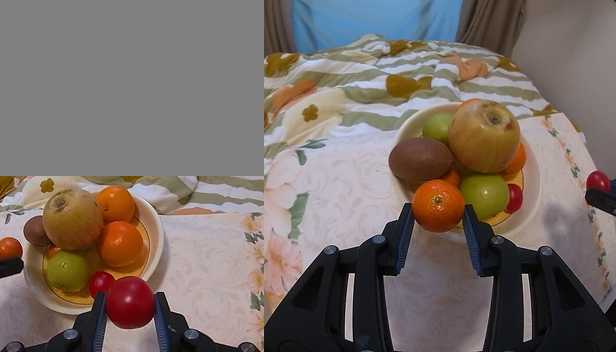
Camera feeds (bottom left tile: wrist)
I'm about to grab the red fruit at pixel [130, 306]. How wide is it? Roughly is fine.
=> My estimate is 29 millimeters.
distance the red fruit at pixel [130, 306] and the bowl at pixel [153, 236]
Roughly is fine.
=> About 160 millimeters, straight-line.
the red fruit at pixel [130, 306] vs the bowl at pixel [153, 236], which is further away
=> The bowl, it's more distant.
